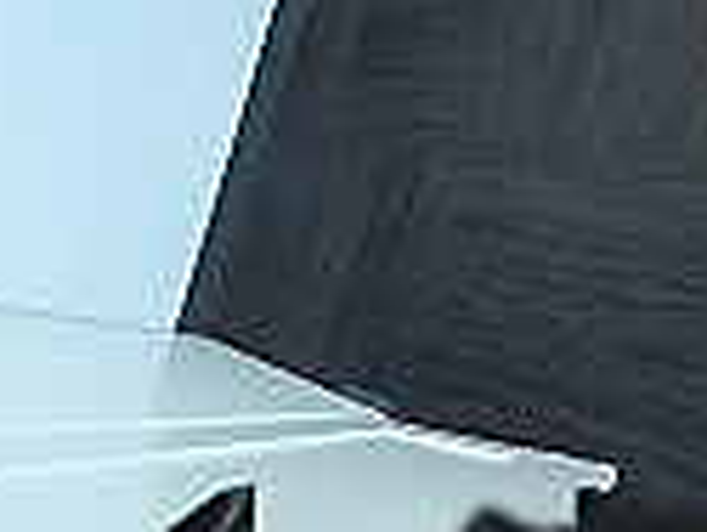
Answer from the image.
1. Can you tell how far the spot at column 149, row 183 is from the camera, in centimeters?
It's about 107.9 cm away.
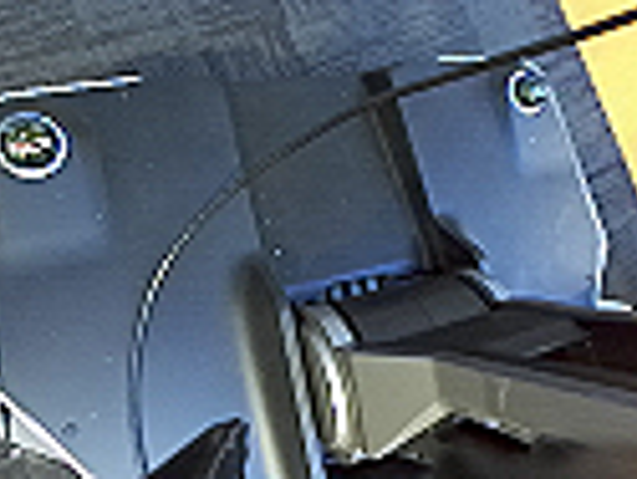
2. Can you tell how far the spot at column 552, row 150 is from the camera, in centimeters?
It's about 55.8 cm away.
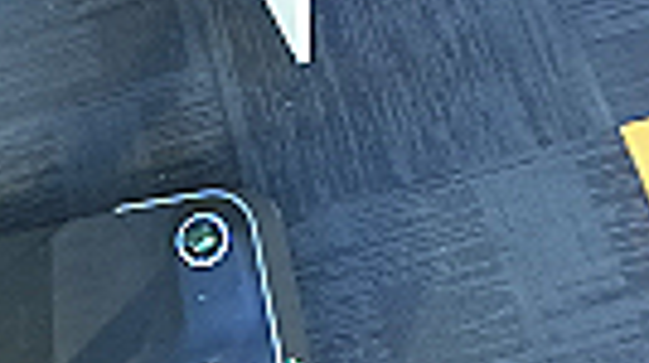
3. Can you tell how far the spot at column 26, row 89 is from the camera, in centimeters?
It's about 75.0 cm away.
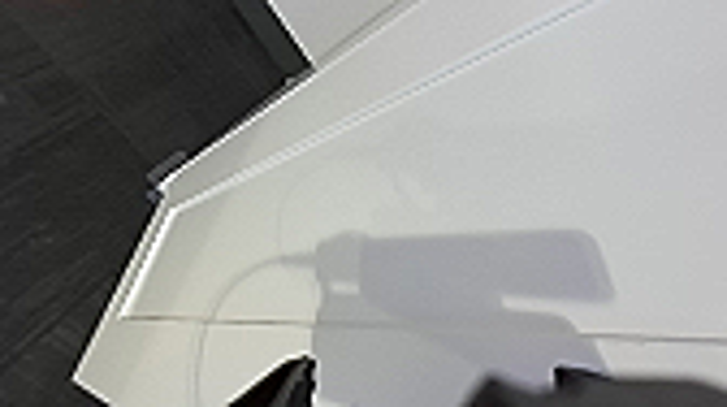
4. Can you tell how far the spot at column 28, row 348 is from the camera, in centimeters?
It's about 64.2 cm away.
